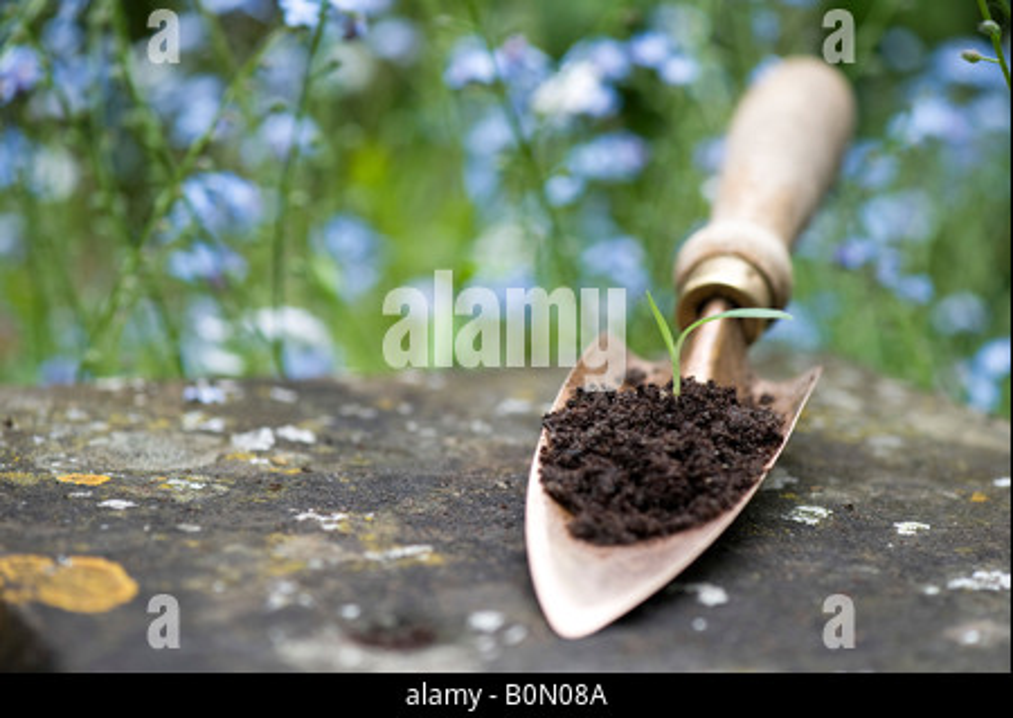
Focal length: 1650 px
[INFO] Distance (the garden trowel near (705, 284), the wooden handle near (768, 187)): 2 inches
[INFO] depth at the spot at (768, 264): 20 inches
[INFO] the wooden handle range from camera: 21 inches
